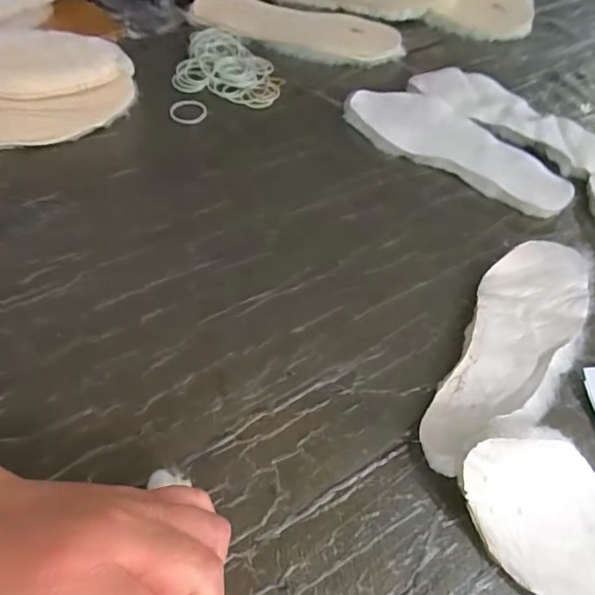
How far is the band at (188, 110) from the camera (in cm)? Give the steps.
Opposite edges: (168, 112), (207, 112)
Physical size ≈ 4.5 cm
Size in pixels = 207 - 168 = 39 px
Focal length ≈ 520 px
Distance = focal length * physical size / size in pixels = 520 * 4.5 / 39 = 60.0 cm
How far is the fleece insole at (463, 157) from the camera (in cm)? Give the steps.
Opposite edges: (347, 98), (573, 199)
Physical size ≈ 28.3 cm
Size in pixels = sqrt((573 - 347)^2 + (199 - 98)^2) = 248 px
Distance = focal length * physical size / size in pixels = 520 * 28.3 / 248 = 59.3 cm
